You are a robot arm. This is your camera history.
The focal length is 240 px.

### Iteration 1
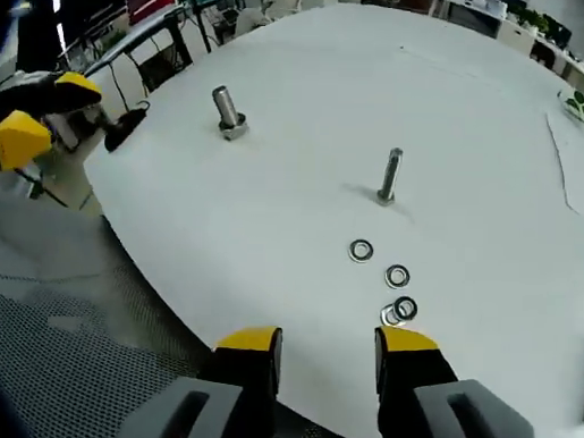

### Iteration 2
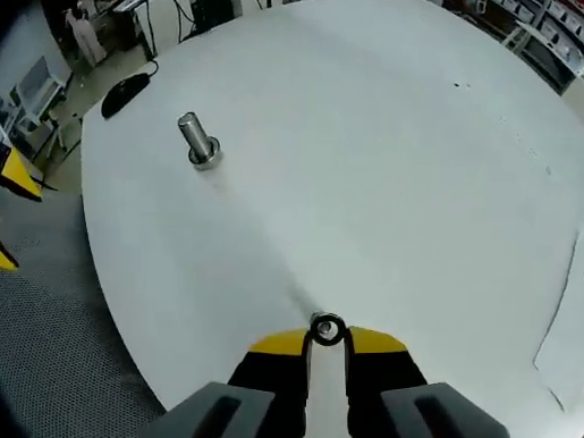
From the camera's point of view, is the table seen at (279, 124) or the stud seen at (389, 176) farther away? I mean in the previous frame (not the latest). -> the table
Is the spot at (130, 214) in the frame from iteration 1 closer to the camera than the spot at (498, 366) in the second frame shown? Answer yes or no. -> no
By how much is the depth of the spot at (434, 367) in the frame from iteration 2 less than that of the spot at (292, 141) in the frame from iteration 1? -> 103 mm
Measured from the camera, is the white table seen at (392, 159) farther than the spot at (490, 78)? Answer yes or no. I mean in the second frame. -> no
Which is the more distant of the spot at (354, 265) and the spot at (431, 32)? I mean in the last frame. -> the spot at (431, 32)
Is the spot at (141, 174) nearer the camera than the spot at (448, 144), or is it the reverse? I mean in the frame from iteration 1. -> the spot at (448, 144)
